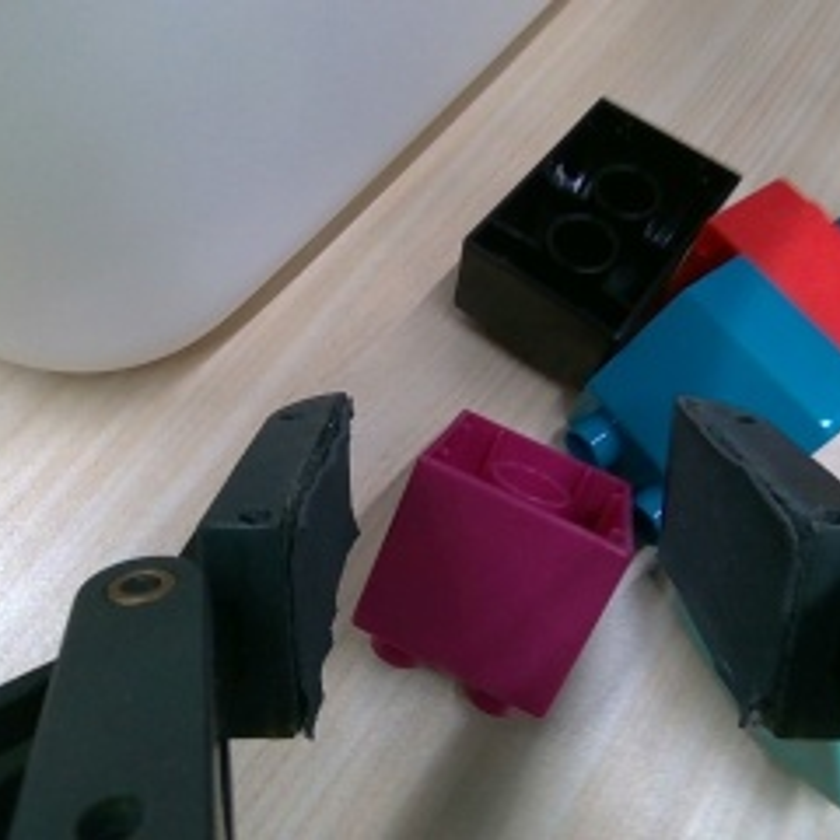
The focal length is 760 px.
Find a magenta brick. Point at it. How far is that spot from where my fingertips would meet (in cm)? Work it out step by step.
Where the fingertips would meet: at (512, 470), depth ≈ 11.4 cm
Magenta brick: at (498, 561), depth ≈ 9.6 cm
Ahead = object depth − fingertip depth = 9.6 − 11.4 = -1.8 cm
Right of the fingertips ≈ -0.3 cm
Down from the fingertips ≈ 1.0 cm
Straight-line distance = √(ahead² + right² + down²) = √((-1.8)² + (-0.3)² + 1.0²) = 2.1 cm
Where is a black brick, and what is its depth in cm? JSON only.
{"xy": [596, 225], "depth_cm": 13.8}
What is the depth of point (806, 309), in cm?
12.1
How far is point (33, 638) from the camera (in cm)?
11.9
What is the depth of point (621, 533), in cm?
9.5
